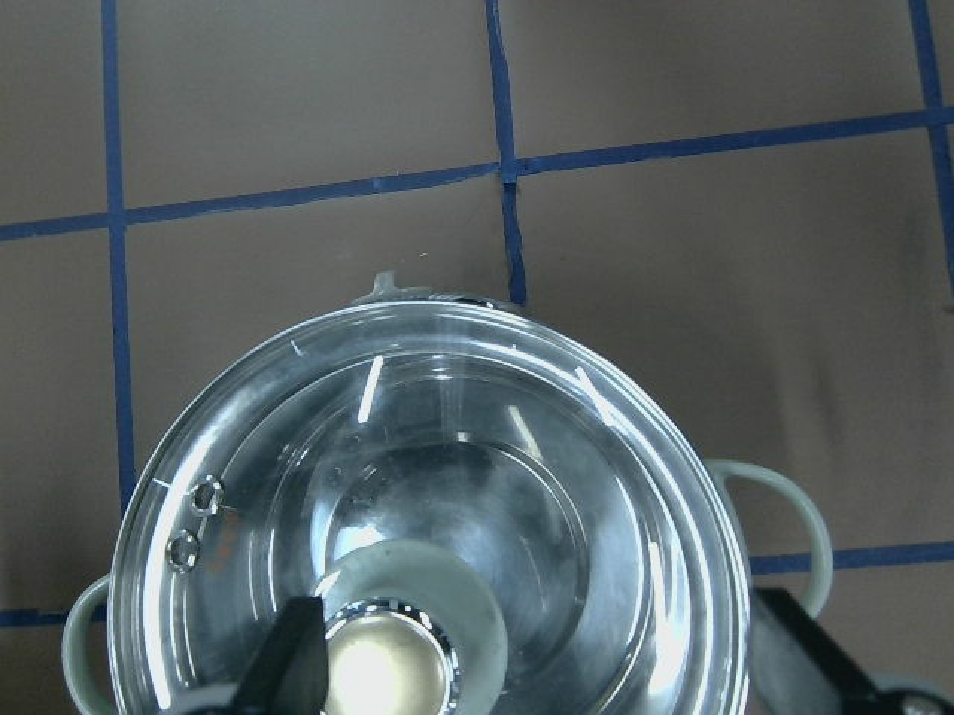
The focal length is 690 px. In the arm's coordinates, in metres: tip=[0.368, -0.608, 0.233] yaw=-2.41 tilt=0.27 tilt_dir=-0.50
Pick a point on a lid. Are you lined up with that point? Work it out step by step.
Lid: at (452, 443)
Where the gripper would land: (542, 526)
Offset right in the picture ≈ -0.044 m
Offset up in the picture ≈ 0.042 m
Picture right, in the arm's axes = (cos(yaw), sin(yaw)) = (cos(-2.41), sin(-2.41)) = (-0.744, -0.668)
Picture up, in the arm's axes = (-sin(yaw), cos(yaw)) = (0.668, -0.744)
Move = offset right × picture right + offset up × picture up = -0.044 × (-0.744, -0.668) + 0.042 × (0.668, -0.744) = (0.061, -0.002) m
Goal = tip + move = (0.368, -0.608) + (0.061, -0.002) = (0.429, -0.610) m
Distance to move = √(0.061² + (-0.002)²) = 0.061 m
Lined up (within 0.02 m)? 0.061 ≥ 0.02, so no
